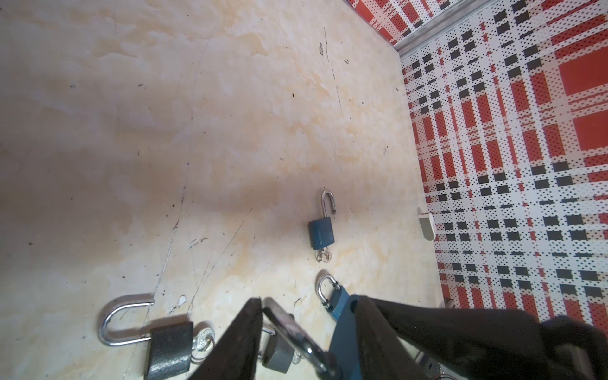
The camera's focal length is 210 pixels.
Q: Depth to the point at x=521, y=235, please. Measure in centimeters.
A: 52 centimeters, roughly.
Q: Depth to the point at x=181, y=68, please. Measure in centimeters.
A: 21 centimeters, roughly.
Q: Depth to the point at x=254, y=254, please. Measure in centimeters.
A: 23 centimeters, roughly.
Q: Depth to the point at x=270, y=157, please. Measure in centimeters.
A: 26 centimeters, roughly.
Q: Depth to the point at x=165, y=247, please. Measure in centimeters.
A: 18 centimeters, roughly.
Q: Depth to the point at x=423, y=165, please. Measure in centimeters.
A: 67 centimeters, roughly.
